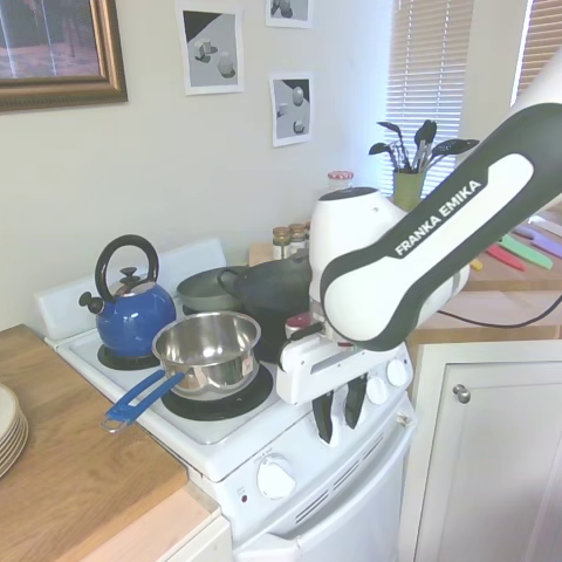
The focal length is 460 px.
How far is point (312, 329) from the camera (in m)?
0.562
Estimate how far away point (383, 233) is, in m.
0.500
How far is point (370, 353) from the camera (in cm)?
61.8
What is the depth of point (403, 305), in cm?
39.3
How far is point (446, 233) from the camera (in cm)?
36.0
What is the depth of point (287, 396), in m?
0.566
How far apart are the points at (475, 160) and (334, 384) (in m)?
0.344
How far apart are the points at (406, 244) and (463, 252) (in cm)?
4.3
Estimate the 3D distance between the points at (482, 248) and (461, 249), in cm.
1.5
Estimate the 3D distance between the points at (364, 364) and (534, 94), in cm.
38.3
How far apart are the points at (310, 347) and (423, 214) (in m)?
0.235
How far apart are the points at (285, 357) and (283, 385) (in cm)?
4.0
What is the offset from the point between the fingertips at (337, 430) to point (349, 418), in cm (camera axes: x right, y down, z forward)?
1.8, -1.6, 0.4
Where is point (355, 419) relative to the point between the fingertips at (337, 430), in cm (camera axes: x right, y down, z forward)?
2.4, -1.6, -0.4
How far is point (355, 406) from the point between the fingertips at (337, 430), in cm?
4.5
